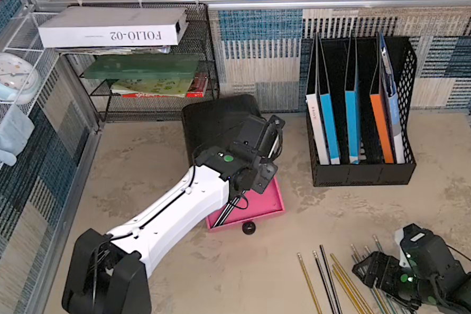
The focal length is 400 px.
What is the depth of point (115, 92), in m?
0.996
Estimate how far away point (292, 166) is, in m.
1.113
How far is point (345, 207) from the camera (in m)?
1.026
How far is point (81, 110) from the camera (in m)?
1.196
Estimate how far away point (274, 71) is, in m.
1.153
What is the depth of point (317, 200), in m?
1.046
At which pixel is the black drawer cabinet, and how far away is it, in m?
(204, 132), 0.975 m
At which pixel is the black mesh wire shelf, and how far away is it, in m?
(119, 83), 1.016 m
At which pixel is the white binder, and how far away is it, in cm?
(315, 113), 88.2 cm
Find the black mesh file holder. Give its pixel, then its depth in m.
(402, 49), 1.052 m
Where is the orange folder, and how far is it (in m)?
(376, 99), 0.872 m
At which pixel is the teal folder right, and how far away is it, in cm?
(352, 95), 85.3 cm
